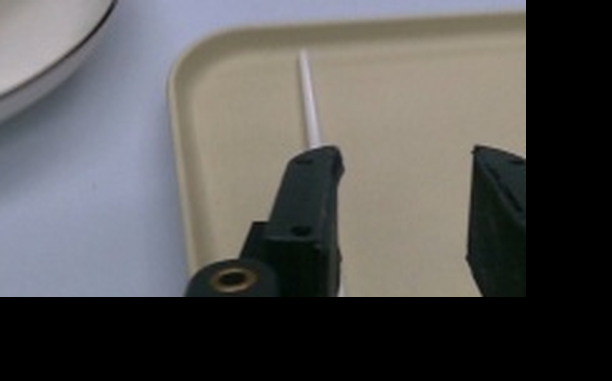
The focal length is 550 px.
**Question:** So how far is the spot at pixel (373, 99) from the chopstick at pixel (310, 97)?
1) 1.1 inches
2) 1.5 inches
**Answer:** 1) 1.1 inches

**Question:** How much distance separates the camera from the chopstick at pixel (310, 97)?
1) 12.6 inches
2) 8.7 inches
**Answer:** 2) 8.7 inches

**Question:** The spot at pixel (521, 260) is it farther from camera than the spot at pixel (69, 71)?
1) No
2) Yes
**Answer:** 1) No

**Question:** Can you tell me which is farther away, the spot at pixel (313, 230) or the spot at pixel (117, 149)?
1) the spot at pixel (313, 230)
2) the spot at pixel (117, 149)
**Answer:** 2) the spot at pixel (117, 149)

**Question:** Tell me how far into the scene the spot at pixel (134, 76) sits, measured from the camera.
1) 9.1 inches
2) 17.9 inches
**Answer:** 1) 9.1 inches

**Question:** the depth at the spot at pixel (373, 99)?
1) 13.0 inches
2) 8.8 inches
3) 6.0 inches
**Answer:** 2) 8.8 inches

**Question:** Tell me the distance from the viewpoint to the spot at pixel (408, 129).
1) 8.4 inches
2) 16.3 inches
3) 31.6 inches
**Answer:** 1) 8.4 inches

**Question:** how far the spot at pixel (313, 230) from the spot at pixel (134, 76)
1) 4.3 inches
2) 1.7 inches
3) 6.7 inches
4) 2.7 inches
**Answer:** 3) 6.7 inches

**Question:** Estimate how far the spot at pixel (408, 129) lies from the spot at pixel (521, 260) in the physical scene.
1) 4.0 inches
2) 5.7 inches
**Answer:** 2) 5.7 inches

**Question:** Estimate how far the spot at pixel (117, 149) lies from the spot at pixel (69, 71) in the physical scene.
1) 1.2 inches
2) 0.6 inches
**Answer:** 1) 1.2 inches

